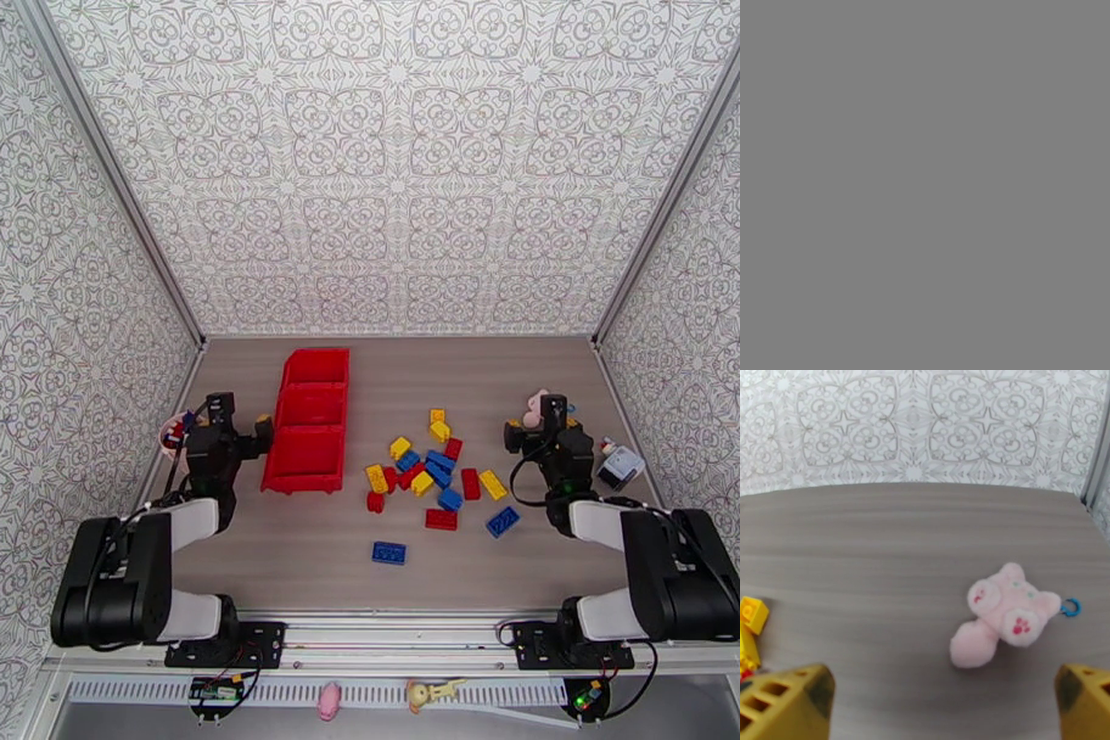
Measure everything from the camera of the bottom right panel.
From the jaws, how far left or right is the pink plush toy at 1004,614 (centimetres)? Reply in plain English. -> 4.3 centimetres to the right to line up with the pink plush toy at 1004,614.
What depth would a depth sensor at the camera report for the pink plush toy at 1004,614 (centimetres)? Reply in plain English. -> That's 19.4 centimetres.
